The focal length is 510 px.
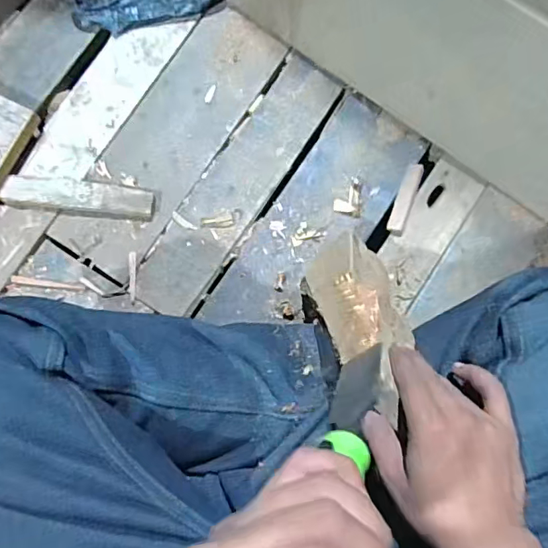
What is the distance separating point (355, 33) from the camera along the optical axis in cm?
62.2

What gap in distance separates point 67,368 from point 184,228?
298 millimetres

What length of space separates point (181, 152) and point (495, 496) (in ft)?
1.777

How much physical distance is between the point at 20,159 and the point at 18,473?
45.0cm

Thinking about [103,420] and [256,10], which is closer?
[103,420]

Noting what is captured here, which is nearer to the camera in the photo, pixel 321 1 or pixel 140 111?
pixel 321 1

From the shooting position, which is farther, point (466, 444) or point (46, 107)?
point (46, 107)

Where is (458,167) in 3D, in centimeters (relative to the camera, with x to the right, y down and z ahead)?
(24.2, -13.9, 67.3)

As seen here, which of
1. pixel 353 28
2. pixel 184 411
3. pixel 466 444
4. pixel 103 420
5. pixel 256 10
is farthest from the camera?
pixel 256 10

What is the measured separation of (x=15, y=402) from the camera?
380mm

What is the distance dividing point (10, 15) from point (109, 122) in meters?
0.211

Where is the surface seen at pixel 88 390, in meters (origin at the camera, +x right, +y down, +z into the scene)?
(-0.149, 0.094, 0.408)

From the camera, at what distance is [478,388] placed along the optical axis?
0.365 m

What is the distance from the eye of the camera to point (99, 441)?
0.395 m

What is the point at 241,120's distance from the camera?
27.28 inches

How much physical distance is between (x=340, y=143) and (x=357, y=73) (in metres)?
0.088

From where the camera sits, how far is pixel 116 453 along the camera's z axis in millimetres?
398

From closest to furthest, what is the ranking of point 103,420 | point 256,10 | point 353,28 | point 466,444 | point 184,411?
point 466,444, point 103,420, point 184,411, point 353,28, point 256,10

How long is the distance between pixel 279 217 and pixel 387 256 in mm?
148

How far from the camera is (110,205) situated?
2.154 ft

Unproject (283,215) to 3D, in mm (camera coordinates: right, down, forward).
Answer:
(13, -75, 666)

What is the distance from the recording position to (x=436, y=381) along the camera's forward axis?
14.72 inches

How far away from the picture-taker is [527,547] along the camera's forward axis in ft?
1.048
